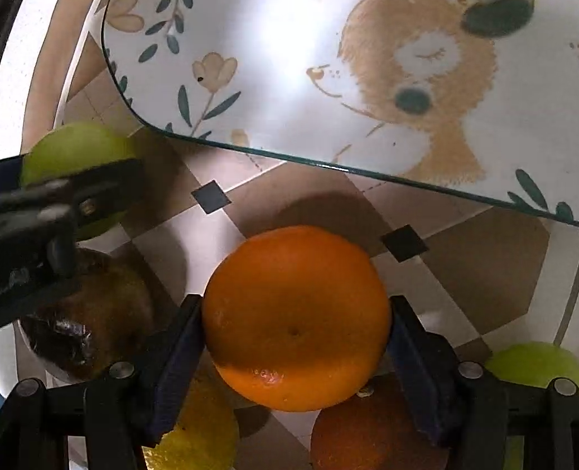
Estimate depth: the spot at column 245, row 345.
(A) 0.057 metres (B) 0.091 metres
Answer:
B
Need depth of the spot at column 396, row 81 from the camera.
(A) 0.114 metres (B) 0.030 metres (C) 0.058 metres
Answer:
A
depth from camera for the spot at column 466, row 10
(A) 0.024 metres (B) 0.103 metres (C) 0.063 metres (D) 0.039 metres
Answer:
B
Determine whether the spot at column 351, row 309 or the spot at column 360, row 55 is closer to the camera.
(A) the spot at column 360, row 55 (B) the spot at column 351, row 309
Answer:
B
